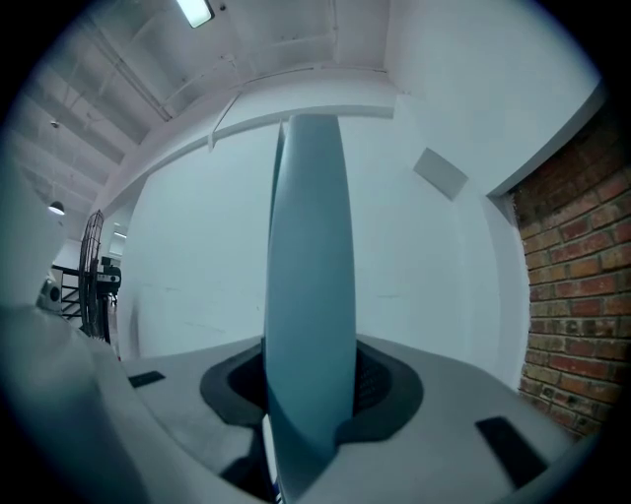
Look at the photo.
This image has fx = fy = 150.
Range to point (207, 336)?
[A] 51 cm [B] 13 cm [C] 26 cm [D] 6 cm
[A]

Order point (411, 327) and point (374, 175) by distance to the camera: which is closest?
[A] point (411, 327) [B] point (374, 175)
[A]

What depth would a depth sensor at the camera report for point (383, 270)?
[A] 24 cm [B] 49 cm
[B]

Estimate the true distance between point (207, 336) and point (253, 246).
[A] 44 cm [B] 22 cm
[A]

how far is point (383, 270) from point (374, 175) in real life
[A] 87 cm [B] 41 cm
[B]

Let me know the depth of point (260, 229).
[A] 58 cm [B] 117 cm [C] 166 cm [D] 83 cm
[A]

